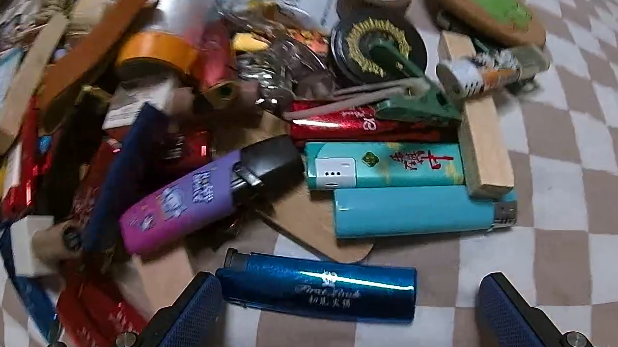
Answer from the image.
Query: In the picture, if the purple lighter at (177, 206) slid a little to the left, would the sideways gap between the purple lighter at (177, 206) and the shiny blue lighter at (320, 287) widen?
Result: yes
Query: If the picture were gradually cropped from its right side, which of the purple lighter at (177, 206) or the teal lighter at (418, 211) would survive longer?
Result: the purple lighter
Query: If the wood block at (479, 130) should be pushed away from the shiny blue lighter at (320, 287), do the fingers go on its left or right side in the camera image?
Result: left
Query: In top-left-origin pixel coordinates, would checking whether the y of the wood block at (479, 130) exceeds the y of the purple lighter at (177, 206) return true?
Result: no
